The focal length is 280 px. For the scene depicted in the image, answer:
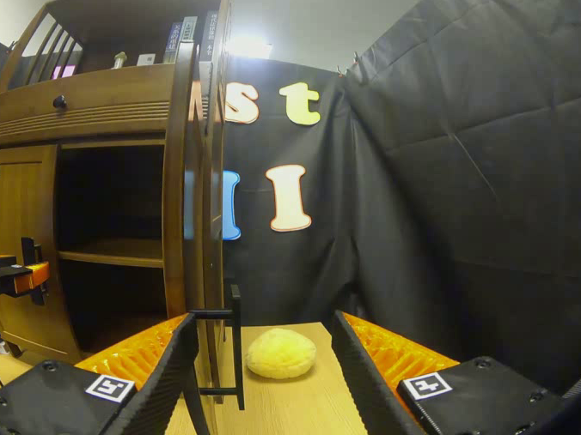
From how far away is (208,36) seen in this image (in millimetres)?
523

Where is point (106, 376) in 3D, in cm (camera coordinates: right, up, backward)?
(-6.1, -6.5, -6.4)

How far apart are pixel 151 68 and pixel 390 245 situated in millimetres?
919

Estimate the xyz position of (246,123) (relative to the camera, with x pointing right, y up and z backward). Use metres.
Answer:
(-0.192, 0.472, -1.148)

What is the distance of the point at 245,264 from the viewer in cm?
114.2

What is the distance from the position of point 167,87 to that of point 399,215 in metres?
0.832

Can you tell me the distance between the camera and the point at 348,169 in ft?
4.034

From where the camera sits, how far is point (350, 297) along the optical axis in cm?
114.5

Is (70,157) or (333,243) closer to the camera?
(70,157)

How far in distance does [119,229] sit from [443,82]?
3.542 ft

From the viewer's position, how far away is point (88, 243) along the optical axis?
473 millimetres

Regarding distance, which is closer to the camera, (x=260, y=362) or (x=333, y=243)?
(x=260, y=362)

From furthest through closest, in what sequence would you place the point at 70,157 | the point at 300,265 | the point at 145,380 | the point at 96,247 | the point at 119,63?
1. the point at 300,265
2. the point at 119,63
3. the point at 96,247
4. the point at 70,157
5. the point at 145,380

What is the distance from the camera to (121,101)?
371 millimetres

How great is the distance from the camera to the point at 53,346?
358 millimetres

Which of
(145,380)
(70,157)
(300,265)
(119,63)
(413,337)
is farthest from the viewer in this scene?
(300,265)

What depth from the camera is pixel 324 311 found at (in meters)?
1.274

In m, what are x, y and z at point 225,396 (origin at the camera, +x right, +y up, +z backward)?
(-0.135, -0.478, -0.501)

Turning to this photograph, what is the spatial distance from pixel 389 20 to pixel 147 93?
5.851ft

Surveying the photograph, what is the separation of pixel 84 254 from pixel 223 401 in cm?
46.6

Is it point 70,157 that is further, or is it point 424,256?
point 424,256

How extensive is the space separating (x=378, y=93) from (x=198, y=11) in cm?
77.5

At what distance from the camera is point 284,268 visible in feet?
3.943
